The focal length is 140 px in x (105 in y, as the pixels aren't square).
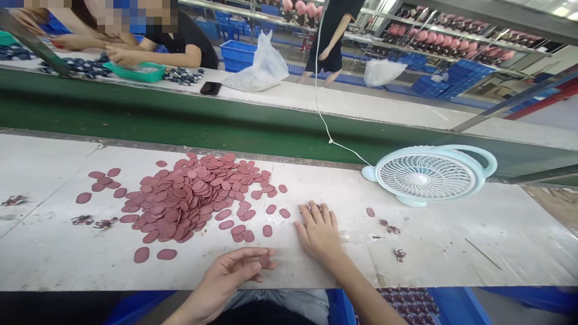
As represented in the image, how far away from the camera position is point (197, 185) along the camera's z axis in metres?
0.364

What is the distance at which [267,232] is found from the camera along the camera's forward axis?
1.164ft

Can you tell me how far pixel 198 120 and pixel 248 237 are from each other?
0.587 meters

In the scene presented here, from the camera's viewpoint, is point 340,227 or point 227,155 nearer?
point 340,227

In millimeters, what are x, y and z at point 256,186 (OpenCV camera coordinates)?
(-84, 82, 423)

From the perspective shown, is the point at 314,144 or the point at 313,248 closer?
the point at 313,248

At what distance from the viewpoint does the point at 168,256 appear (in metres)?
0.305

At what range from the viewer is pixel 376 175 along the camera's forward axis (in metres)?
0.479

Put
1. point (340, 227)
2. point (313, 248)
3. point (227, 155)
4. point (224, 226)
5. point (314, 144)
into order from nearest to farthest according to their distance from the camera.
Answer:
point (313, 248) < point (224, 226) < point (340, 227) < point (227, 155) < point (314, 144)

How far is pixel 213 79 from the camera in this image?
778 millimetres

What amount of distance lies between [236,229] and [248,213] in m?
0.054

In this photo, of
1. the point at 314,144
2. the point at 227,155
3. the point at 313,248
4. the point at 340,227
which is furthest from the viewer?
the point at 314,144

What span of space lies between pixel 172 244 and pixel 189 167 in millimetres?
256

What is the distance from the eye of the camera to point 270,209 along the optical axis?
39.1 centimetres

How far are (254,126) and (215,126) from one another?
6.11 inches

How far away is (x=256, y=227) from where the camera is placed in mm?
361

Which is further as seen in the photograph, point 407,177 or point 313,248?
point 407,177

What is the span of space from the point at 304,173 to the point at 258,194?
0.178 m

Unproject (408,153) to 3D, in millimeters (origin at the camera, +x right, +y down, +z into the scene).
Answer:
(333, -45, 379)

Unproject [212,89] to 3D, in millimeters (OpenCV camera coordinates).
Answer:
(-513, -715, 996)

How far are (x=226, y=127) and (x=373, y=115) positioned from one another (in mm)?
810

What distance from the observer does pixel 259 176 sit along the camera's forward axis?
44.2cm

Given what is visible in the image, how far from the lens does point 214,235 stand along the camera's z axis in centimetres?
33.8
